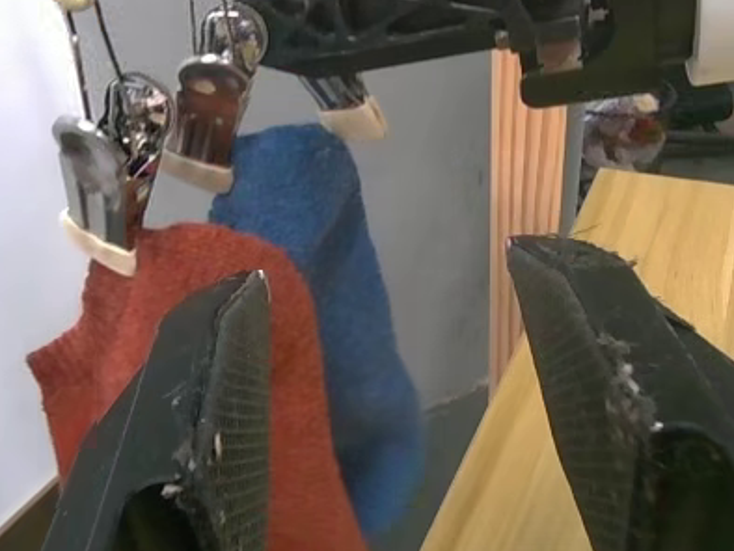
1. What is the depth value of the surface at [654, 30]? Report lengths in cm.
14.4 cm.
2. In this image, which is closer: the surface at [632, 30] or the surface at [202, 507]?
The surface at [202, 507].
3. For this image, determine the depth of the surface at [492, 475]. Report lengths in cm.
30.6 cm.
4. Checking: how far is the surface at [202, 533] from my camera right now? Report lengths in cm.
6.8 cm.
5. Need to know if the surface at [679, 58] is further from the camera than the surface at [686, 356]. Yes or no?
Yes.
